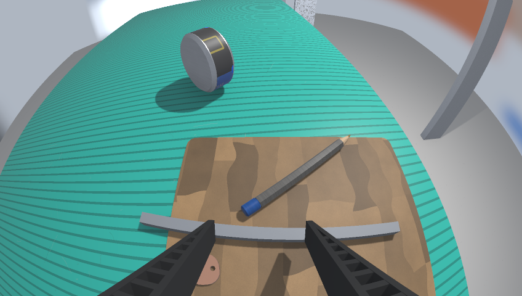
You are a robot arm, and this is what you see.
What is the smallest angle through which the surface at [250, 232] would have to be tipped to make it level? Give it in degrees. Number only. 0
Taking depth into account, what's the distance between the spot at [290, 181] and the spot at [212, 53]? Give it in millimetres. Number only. 159
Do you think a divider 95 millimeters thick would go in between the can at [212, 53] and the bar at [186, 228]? yes
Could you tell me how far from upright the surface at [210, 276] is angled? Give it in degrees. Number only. 90
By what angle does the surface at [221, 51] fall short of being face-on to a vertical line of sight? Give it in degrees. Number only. 60
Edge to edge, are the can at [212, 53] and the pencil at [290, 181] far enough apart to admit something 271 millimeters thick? no
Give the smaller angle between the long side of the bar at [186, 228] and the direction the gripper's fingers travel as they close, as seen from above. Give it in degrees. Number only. 3
